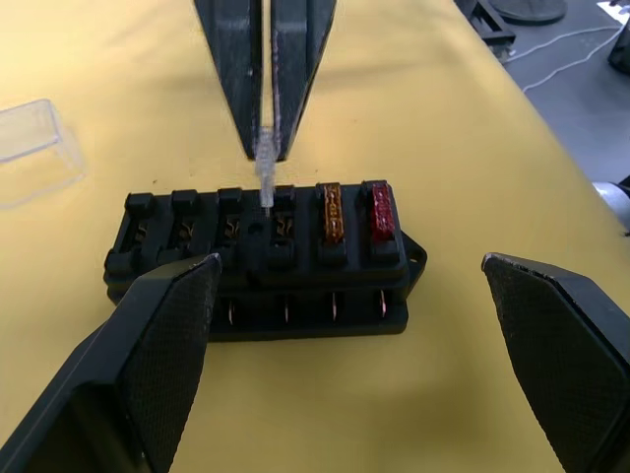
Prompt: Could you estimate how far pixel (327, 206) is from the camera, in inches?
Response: 4.6 inches.

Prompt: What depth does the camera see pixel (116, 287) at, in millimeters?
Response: 116 millimeters.

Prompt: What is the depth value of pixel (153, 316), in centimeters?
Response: 6.6 centimeters.

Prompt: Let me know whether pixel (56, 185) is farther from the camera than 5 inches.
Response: Yes.

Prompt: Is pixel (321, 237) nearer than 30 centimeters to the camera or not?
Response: Yes.

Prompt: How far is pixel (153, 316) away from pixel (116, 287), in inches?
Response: 2.3 inches.

